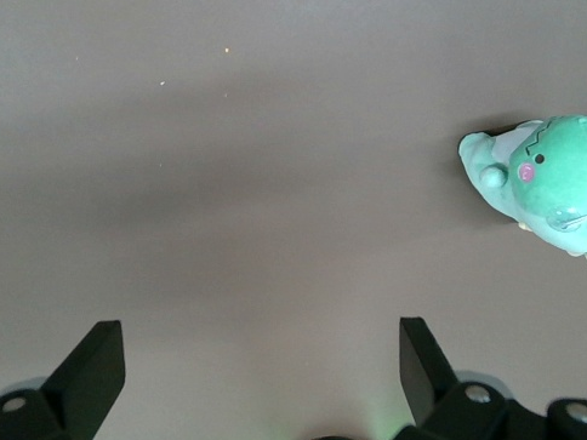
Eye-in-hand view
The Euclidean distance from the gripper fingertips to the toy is 32.9cm.
